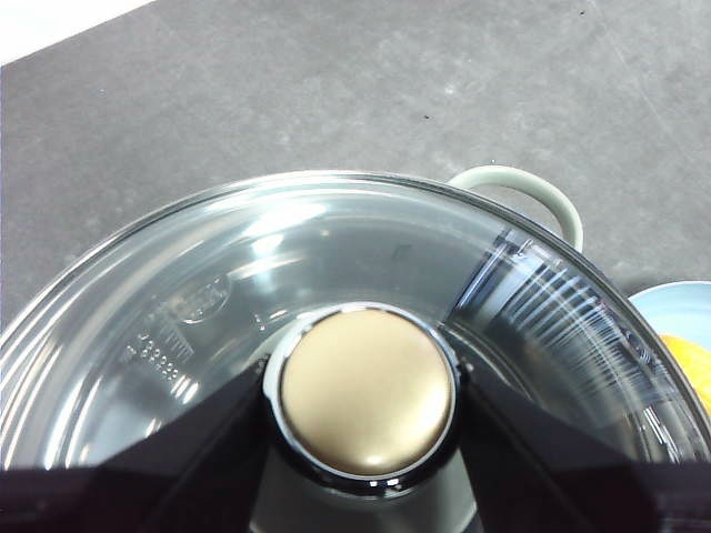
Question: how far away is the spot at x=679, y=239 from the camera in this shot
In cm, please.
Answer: 37.9 centimetres.

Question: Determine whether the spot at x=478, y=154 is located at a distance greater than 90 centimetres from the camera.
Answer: No.

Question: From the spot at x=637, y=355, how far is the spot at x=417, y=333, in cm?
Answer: 10.6 centimetres.

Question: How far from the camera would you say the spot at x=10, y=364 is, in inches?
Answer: 6.2 inches.

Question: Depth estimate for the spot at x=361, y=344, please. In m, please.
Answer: 0.111 metres.

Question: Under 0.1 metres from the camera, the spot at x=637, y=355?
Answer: No.

